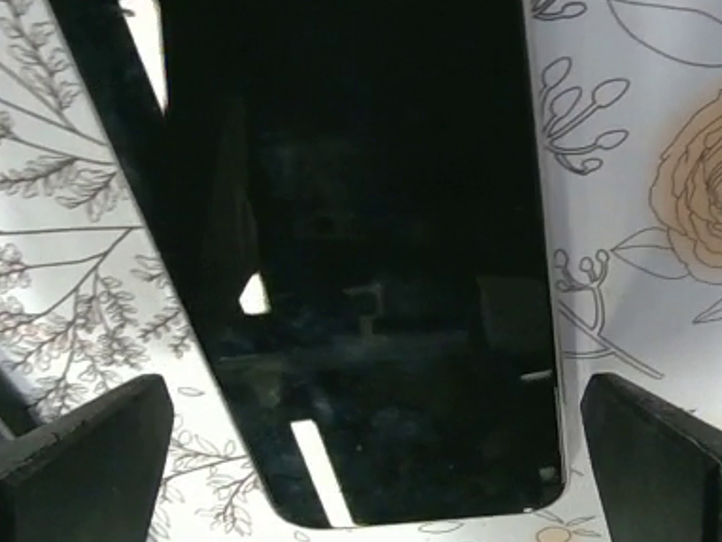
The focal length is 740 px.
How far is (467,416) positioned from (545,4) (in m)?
0.08

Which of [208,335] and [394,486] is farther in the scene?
[394,486]

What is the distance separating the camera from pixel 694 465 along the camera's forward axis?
3.74 inches

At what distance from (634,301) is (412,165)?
0.06 metres

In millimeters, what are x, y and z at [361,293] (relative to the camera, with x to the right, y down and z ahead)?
(0, 4, 138)

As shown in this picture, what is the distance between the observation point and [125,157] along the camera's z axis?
0.415 feet

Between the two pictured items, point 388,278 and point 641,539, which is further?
point 388,278

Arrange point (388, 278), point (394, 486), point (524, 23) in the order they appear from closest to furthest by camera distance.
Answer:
1. point (524, 23)
2. point (388, 278)
3. point (394, 486)

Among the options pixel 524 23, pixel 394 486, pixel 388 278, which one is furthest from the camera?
pixel 394 486

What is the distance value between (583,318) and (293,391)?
0.199 ft

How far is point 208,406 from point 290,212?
6.1cm

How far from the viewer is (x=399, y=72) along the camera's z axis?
0.12 m

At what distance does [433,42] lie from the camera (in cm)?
11.4

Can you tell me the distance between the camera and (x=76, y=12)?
113mm

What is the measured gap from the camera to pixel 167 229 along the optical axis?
13.3 cm

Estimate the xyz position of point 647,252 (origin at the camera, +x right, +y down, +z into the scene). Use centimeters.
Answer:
(5.4, -0.4, 13.9)

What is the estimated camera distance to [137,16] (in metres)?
0.11

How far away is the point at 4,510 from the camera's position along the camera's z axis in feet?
0.28

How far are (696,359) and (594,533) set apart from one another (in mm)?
59

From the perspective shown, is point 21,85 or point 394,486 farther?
point 394,486

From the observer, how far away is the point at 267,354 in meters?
0.15

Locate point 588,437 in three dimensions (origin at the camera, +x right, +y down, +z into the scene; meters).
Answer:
(0.046, 0.033, 0.147)

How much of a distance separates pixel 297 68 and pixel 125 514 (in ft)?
0.26
